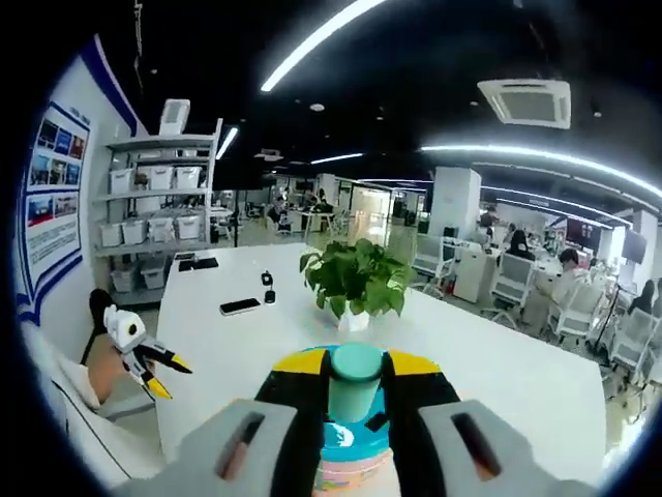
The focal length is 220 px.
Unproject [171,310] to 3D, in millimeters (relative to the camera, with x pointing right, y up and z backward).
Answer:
(-698, -225, -618)

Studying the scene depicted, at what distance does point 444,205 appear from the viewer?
5.187 meters

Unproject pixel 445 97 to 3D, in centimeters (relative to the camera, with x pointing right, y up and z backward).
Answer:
(122.0, 195.9, -203.0)

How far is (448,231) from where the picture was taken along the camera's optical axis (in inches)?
192.21

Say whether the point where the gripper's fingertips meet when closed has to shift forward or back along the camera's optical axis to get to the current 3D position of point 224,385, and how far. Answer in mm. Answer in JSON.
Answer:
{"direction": "forward", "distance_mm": 260}

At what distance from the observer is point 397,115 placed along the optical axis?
2.862 meters

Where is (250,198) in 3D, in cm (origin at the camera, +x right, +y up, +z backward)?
(-313.2, 174.2, -629.5)

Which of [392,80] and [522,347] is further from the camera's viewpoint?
[392,80]

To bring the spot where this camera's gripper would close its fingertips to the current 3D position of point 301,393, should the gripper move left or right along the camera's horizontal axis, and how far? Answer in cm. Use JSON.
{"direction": "left", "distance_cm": 2.8}

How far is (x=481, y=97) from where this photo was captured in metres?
1.724

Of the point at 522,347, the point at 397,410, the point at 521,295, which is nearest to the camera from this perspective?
the point at 397,410

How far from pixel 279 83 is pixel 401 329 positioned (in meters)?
3.017

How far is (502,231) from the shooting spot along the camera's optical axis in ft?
14.556

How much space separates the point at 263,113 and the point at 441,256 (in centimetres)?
372.2

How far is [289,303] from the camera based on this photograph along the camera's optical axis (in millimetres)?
869

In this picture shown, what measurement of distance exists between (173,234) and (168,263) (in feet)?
1.990

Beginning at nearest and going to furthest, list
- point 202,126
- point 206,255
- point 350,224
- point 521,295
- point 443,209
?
point 206,255 → point 521,295 → point 202,126 → point 443,209 → point 350,224

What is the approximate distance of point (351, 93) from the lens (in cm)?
240.7

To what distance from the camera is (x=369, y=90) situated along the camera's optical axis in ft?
7.459

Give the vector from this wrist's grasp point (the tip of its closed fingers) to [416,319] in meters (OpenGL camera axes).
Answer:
(0.268, -0.220, -0.713)

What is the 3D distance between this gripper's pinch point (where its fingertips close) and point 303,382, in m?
0.063

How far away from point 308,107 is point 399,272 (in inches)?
132.84

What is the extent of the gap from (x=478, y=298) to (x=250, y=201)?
658.9 centimetres

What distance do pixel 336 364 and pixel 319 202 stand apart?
6550mm

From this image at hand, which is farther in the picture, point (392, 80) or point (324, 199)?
point (324, 199)

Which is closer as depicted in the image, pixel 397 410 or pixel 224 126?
pixel 397 410

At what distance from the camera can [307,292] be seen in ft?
3.304
